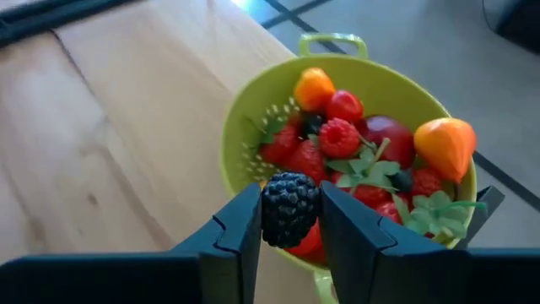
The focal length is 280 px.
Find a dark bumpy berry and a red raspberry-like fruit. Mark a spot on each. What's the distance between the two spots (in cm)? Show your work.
Dark bumpy berry: pixel (291, 194), depth: about 9.7 cm
Red raspberry-like fruit: pixel (338, 134), depth: about 16.4 cm
Offset in the image plane: about 4.2 cm
Depth offset = 16.4 - 9.7 = 6.7 cm
Straight-line distance = sqrt(offset in the image plane^2 + depth offset^2) = sqrt(4.2^2 + 6.7^2) = 7.9 cm
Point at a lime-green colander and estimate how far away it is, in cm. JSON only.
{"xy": [394, 97], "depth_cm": 20.4}
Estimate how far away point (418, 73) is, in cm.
173.8
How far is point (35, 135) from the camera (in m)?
0.400
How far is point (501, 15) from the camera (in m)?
2.038
